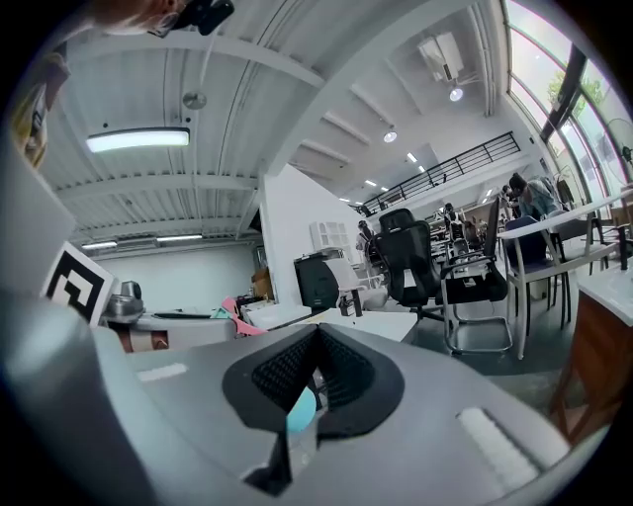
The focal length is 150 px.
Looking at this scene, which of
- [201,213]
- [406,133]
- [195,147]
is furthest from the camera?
[406,133]

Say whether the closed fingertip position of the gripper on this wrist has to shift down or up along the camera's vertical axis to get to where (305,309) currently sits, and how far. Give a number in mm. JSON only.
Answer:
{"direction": "down", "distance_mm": 474}

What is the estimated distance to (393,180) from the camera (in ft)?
18.080

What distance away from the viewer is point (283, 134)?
1472 mm

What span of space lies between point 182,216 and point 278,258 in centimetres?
305.4

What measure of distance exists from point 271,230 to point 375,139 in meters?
5.992

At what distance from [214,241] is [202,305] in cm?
205.7

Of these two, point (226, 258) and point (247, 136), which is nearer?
point (247, 136)

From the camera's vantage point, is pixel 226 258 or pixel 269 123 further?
pixel 226 258

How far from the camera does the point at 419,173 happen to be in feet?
15.203

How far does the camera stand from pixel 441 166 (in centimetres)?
386.7

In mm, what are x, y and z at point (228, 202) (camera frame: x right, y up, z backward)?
(-1931, 1060, -2860)

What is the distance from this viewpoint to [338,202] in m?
4.376

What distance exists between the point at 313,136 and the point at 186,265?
6127 mm

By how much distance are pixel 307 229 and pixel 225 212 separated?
2.089 m

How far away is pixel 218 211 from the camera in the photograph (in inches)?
122.81

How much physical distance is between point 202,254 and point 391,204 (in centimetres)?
719.0

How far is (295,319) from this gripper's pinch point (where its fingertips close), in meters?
1.203

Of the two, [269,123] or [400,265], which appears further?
[269,123]

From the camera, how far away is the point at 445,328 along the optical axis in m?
0.775

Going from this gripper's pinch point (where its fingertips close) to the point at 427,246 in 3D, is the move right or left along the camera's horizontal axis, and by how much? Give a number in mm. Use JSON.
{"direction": "right", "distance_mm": 887}

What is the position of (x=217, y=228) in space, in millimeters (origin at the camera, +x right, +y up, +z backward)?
(-3037, 670, -3954)

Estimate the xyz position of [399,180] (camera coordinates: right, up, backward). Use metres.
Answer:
(3.292, 2.892, -5.326)

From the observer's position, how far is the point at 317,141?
5.000m

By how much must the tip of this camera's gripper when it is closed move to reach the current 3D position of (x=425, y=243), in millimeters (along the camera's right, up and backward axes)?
(869, 113, -940)

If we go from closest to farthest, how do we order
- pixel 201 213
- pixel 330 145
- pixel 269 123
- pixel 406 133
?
pixel 269 123 < pixel 201 213 < pixel 406 133 < pixel 330 145

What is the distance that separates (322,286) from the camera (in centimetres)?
175.9
